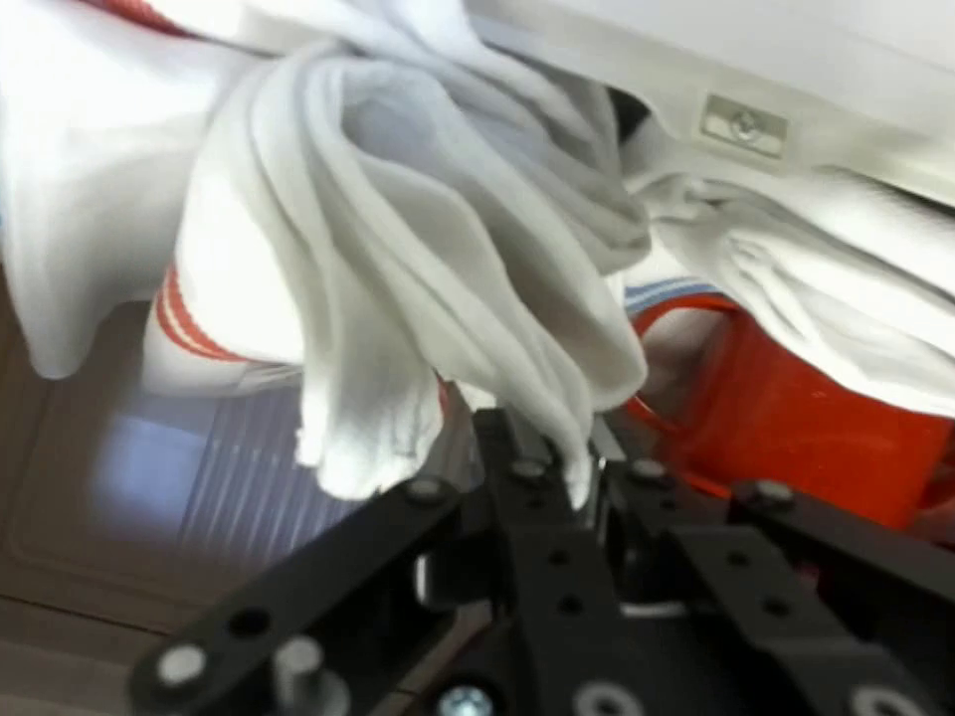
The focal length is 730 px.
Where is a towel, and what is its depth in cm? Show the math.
Location: (893, 296)
Endpoints: (809, 362), (881, 185)
Size in pixels = sqrt((881 - 809)^2 + (362 - 185)^2) = 191 px
True size ≈ 4.9 cm
Distance = focal length * true size / size in pixels = 730 * 4.9 / 191 = 18.7 cm
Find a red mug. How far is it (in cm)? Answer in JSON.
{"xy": [769, 424], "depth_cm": 24.6}
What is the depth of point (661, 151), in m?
0.167
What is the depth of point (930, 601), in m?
0.099
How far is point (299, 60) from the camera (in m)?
0.143
